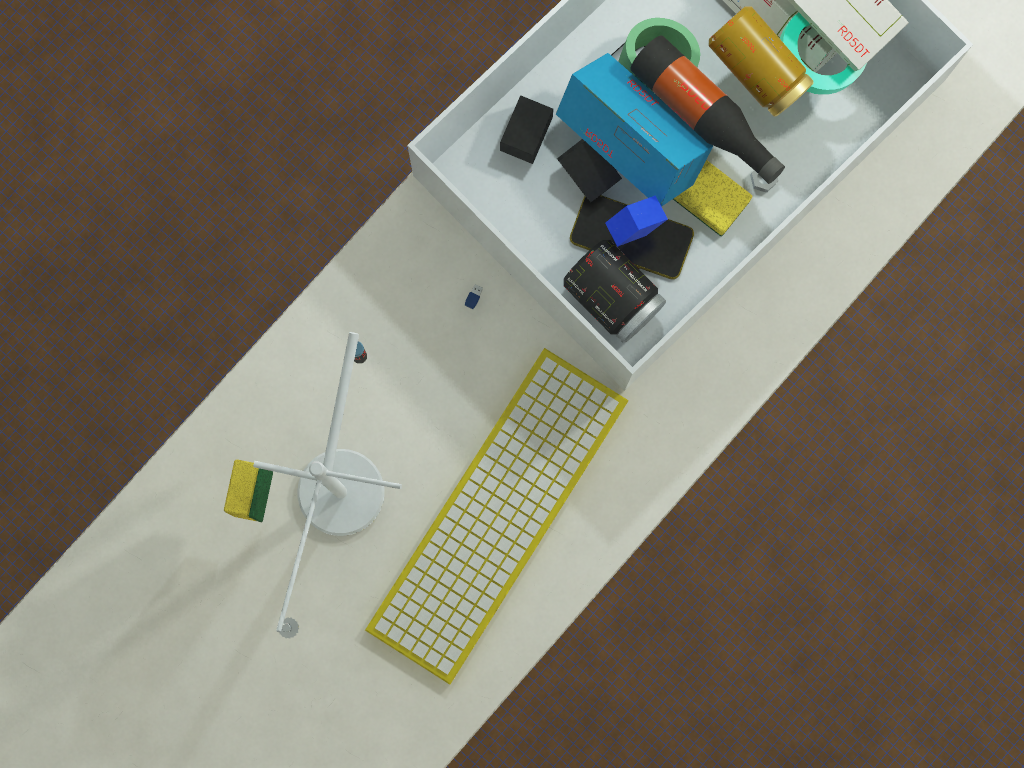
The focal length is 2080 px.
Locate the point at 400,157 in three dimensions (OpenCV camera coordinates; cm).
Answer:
(-18.3, -37.2, 341.3)

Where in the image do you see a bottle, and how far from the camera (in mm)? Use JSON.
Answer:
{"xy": [702, 105], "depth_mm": 2606}

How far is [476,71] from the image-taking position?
3432 mm

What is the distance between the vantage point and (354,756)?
266.2 centimetres

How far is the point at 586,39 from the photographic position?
9.120 feet

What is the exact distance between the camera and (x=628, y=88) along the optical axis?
104.63 inches

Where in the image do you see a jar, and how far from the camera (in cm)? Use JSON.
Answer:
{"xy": [760, 61], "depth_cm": 259.1}

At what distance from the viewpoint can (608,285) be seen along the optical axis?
8.701ft

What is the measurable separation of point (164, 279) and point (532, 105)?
914 millimetres

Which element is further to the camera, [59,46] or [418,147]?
[59,46]

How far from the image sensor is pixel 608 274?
2653 mm

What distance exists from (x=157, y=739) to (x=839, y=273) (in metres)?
1.07

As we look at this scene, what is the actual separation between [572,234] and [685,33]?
302 mm

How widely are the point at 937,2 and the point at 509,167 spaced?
61.8 cm

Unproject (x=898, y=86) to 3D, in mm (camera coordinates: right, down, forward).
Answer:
(516, -397, 2773)

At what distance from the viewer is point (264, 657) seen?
2678 millimetres

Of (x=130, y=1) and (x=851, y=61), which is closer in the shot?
(x=851, y=61)

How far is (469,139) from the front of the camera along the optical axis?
2762mm

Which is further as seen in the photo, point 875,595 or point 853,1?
point 875,595
